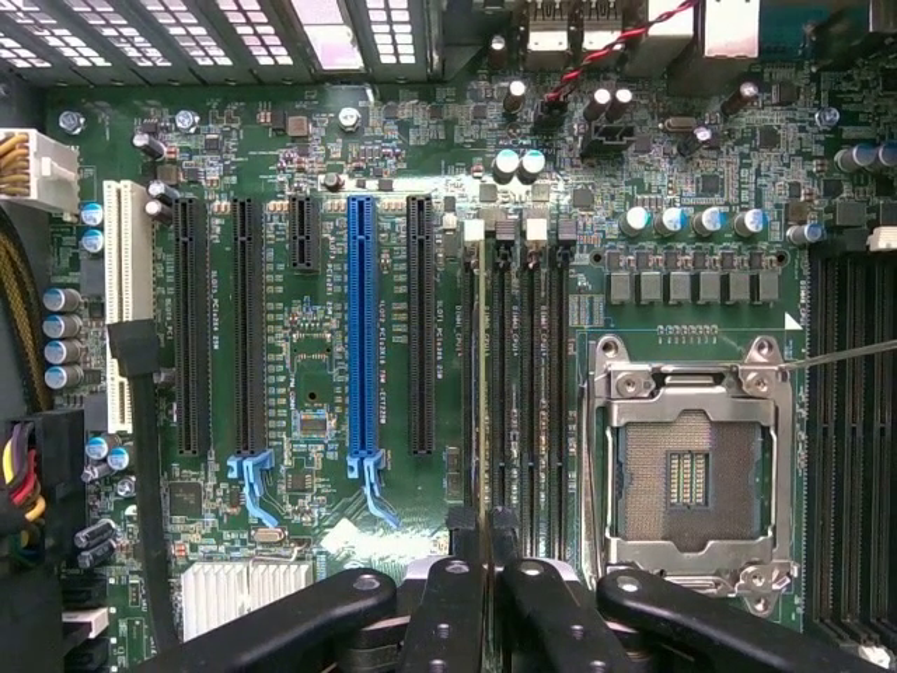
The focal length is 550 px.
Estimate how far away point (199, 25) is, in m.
0.161
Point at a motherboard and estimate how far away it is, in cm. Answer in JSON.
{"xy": [428, 300], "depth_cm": 19.6}
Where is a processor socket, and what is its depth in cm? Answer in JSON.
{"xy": [690, 435], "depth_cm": 19.6}
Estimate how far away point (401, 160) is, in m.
0.198
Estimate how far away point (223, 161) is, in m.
0.198
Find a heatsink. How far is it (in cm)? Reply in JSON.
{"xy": [219, 592], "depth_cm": 19.3}
